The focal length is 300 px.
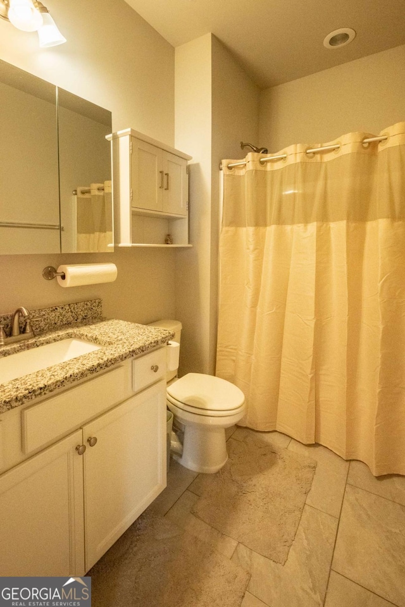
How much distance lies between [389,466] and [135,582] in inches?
54.6

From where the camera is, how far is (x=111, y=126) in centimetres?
153

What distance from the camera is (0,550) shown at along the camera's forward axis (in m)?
0.78

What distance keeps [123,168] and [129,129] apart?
7.3 inches

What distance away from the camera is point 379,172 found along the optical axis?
1518 mm

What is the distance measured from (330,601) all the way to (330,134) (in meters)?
2.63

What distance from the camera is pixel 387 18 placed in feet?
5.55

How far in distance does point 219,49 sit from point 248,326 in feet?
5.92

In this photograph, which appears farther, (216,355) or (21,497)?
(216,355)

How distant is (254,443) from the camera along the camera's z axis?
1899mm

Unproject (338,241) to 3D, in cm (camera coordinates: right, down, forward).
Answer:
(75, -34, 164)

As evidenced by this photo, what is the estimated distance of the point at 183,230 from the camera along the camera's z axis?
78.8 inches

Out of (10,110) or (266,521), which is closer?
(10,110)

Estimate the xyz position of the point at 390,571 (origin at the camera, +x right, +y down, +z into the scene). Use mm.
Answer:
(736, 1048, 1161)

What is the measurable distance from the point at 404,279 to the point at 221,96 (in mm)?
1593

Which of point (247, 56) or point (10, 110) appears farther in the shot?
point (247, 56)

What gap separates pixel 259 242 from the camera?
1.91m

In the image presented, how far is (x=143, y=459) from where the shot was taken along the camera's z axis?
48.8 inches

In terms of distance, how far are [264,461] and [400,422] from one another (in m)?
0.77

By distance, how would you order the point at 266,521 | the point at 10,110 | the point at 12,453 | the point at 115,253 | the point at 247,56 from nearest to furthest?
the point at 12,453
the point at 10,110
the point at 266,521
the point at 115,253
the point at 247,56

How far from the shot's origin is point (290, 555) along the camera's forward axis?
3.99 ft

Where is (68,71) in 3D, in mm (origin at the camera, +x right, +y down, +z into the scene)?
(-608, -1056, 1348)

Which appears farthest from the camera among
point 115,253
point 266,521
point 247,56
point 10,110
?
point 247,56
